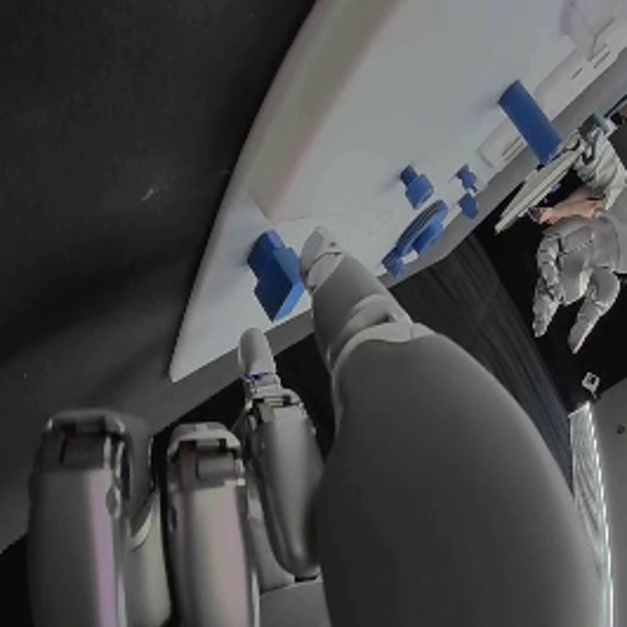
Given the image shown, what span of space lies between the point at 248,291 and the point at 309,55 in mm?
104

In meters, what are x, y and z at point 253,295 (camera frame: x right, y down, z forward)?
(-0.033, -0.008, 0.176)

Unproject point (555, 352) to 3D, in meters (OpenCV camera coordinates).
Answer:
(2.460, 0.216, 2.675)

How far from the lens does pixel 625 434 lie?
1.744 m

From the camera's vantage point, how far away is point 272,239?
5.16 inches

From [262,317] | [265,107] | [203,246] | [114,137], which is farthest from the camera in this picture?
[262,317]

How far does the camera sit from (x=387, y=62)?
3.16 inches

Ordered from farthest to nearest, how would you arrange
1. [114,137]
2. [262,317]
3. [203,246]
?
[262,317] → [203,246] → [114,137]

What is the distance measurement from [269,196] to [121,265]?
2.04 inches

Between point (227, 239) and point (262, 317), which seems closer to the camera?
point (227, 239)

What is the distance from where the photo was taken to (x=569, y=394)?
8.638 ft

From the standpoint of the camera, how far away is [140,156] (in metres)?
0.075

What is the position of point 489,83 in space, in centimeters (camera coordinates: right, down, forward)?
(7.7, -8.9, 12.3)

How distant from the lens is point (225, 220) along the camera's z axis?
11.3 centimetres

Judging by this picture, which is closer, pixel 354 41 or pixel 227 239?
pixel 354 41

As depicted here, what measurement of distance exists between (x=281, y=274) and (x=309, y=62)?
6.3 cm

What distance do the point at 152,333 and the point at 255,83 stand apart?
98mm

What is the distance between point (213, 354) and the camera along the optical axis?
197mm

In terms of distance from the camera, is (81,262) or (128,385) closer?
(81,262)

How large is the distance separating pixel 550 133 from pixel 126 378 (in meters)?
0.234

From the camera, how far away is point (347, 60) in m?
0.076

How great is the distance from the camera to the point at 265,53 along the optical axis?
7.8cm

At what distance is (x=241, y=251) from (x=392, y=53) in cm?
8.4
